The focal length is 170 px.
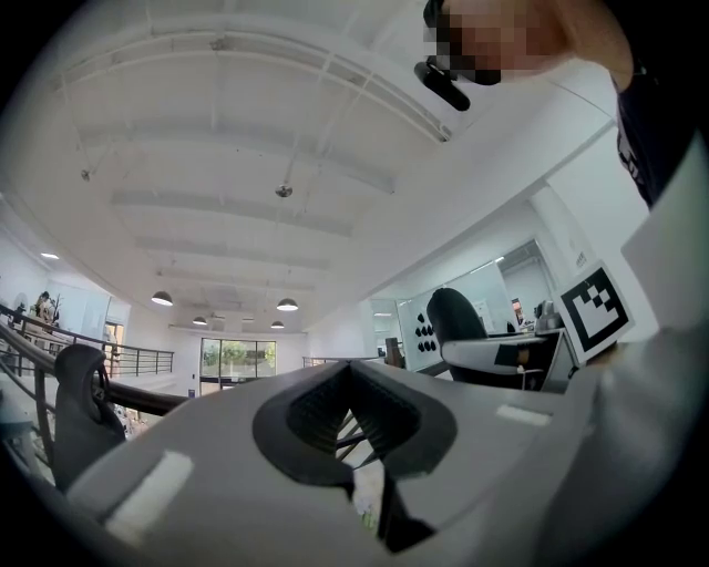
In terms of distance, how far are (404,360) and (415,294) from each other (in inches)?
72.29

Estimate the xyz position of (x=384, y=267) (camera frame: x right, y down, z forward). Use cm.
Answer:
(57.6, -22.2, 280.6)

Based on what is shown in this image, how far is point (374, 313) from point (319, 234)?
2.506 meters

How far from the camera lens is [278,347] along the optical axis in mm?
6237

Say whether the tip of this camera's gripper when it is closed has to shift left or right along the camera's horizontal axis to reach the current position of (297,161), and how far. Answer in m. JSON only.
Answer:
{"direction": "left", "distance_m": 0.763}

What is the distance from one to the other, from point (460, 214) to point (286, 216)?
9.998ft

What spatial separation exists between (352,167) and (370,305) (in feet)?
9.682

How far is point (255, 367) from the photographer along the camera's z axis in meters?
5.852

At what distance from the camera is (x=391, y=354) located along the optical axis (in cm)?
247.2

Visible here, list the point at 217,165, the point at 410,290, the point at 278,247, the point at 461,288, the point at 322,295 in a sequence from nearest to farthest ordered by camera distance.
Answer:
the point at 217,165, the point at 461,288, the point at 278,247, the point at 410,290, the point at 322,295

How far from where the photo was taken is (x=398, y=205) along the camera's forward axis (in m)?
2.568

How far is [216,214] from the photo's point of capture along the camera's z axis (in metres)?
2.681

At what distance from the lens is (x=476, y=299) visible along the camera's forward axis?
305.2 centimetres

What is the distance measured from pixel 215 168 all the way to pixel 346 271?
3.318m

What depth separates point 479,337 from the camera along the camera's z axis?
0.490 ft

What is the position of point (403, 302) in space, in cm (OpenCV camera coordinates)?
(155.5, 66.9, 477.8)

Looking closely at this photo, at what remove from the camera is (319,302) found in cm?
533.8

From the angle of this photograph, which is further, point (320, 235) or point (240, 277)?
point (240, 277)

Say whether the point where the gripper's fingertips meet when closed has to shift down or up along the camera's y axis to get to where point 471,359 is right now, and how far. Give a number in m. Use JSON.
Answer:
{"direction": "down", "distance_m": 0.021}

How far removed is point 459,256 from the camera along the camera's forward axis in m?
3.135

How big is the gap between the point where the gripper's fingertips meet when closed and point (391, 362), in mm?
2717

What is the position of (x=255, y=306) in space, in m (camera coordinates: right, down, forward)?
(-3.866, 1.046, 6.149)

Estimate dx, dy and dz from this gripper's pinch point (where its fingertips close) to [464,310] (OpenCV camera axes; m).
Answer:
(0.127, -0.017, 0.065)

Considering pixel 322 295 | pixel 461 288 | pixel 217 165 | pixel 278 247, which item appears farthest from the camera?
pixel 322 295

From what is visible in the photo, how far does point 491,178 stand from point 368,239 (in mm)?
2290

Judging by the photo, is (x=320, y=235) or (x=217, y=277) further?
(x=217, y=277)

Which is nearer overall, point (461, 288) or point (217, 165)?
point (217, 165)
